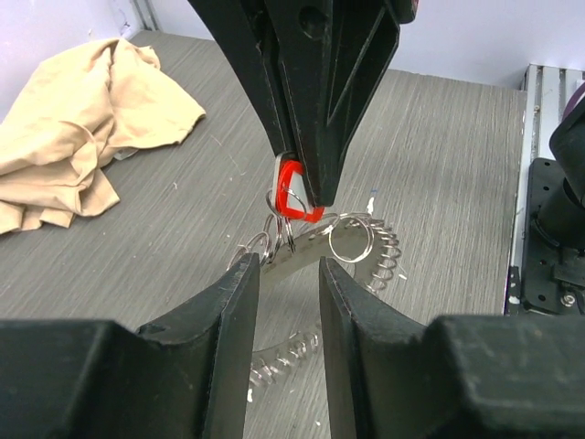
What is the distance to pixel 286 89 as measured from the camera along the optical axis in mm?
121

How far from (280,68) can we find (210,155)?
0.383 metres

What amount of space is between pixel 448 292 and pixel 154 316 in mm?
293

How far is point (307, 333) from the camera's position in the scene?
337mm

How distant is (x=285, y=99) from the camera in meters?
0.130

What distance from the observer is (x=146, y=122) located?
523 mm

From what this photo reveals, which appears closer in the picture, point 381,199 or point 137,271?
point 137,271

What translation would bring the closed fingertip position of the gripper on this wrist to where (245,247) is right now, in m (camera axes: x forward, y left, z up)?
(0.237, 0.049, -0.011)

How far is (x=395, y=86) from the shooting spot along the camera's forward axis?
544mm

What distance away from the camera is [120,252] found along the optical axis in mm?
408

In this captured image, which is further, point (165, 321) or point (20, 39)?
point (20, 39)

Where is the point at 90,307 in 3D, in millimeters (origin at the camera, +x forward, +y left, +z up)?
(371, 211, -90)

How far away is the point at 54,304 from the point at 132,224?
4.57 inches

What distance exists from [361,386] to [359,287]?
0.144 ft

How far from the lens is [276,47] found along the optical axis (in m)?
0.120

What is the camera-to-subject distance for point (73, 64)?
1.741ft

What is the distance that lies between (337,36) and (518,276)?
1.089ft

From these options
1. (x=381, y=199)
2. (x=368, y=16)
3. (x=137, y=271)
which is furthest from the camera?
(x=381, y=199)

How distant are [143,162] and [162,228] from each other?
0.123 meters

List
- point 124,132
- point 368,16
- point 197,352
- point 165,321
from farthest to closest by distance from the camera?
1. point 124,132
2. point 368,16
3. point 165,321
4. point 197,352

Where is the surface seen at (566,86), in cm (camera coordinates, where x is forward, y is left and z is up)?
(51.3, -39.6, 19.5)

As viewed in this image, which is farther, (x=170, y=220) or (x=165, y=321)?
(x=170, y=220)

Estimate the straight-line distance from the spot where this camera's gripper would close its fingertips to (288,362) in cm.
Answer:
20.6

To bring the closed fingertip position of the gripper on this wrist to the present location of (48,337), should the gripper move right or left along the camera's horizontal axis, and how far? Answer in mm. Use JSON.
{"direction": "left", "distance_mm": 21}

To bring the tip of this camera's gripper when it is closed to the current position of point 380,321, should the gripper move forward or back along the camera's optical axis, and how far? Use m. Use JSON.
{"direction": "back", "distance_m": 0.070}

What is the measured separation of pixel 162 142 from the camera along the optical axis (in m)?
0.498

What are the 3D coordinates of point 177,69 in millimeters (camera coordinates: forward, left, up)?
(621, 200, 265)
